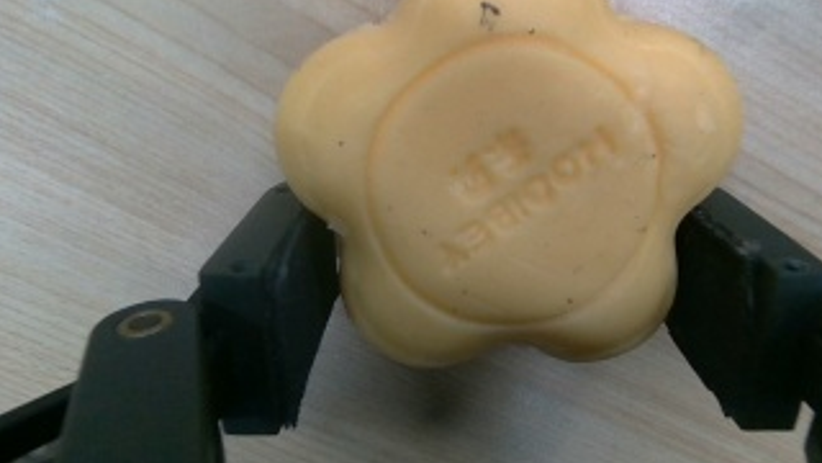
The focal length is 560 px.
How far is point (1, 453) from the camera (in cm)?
6.0
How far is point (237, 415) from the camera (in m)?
0.072
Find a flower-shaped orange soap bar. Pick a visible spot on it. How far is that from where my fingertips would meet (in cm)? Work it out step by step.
Where the fingertips would meet: at (503, 227), depth: about 11.2 cm
Flower-shaped orange soap bar: at (507, 129), depth: about 6.8 cm
Forward = object depth - fingertip depth = 6.8 - 11.2 = -4.4 cm
Right of the fingertips: about -0.3 cm
Down from the fingertips: about -1.4 cm
Total distance = sqrt(forward^2 + right^2 + down^2) = sqrt((-4.4)^2 + (-0.3)^2 + (-1.4)^2) = 4.6 cm
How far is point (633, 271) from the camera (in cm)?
7.3
